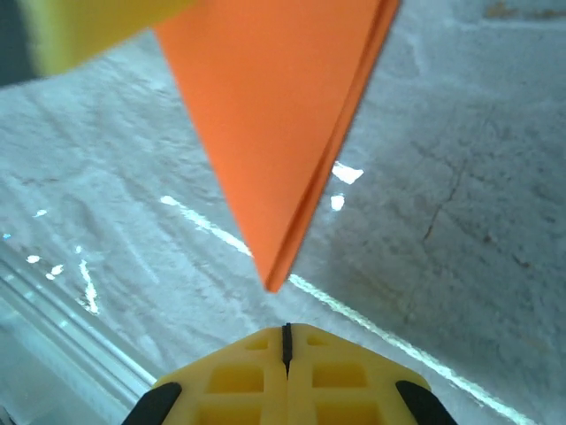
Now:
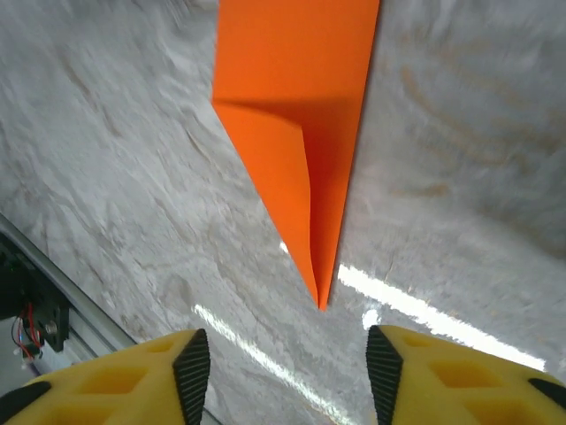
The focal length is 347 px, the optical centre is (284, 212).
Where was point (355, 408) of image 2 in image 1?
hidden
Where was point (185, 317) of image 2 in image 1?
[97, 254]
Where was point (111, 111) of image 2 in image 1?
out of view
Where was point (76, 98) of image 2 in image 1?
out of view
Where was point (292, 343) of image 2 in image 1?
[254, 303]
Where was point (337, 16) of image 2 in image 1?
out of view
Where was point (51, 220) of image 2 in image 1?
out of view
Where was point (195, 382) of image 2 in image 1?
on the gripper
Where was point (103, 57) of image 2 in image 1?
out of view
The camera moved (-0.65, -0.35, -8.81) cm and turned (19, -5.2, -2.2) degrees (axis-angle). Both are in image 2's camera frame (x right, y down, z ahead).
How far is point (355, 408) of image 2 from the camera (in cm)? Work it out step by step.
Same point in image 1: hidden, so can't triangulate
Depth ≈ 17.4 cm
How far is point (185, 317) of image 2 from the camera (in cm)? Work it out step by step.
Same point in image 1: (97, 254)
Lens distortion: small
With the camera's turn undone = (97, 254) rotated by (-19, 5.2, 2.2) degrees = (117, 368)
Parallax in x = 117 - 185 = -68 px
Pixels from centre = 117 - 284 = -167 px
Depth = (focal length * move right - pixels from centre * move ahead) / parallax = (347 * (-0.65) - (-167) * (-8.81)) / (-68) = (-225.55 - 1471.27) / (-68) = -1696.82 / (-68) = 25.0 cm
